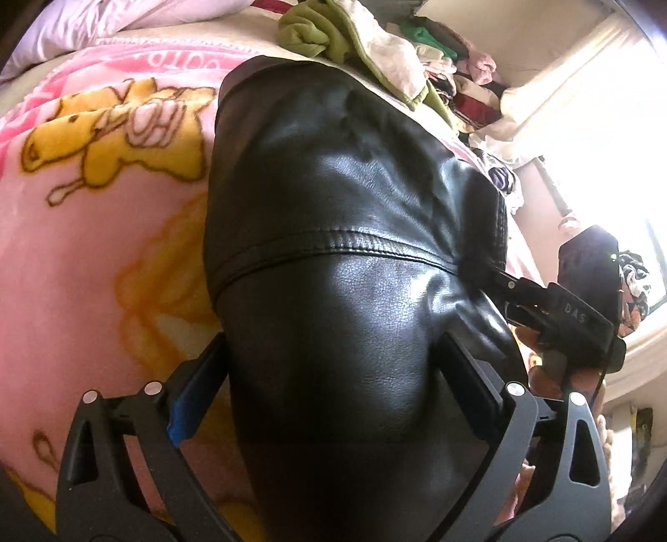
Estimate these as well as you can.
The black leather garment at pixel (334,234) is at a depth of 9.1 centimetres.
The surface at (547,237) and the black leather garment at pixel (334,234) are 180.8 centimetres apart.
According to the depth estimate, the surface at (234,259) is 9.2 centimetres from the camera.
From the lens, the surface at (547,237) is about 123.5 centimetres away.
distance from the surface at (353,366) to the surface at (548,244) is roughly 180.2 centimetres
